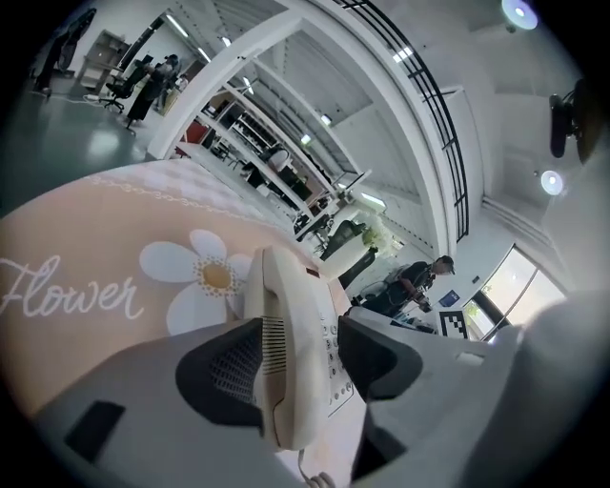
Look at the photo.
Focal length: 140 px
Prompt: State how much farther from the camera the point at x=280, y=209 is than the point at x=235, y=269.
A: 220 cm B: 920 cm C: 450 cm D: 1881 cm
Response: A

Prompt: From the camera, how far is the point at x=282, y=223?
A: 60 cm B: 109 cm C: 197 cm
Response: C

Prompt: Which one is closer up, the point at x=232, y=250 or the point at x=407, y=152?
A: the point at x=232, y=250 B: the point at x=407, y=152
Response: A

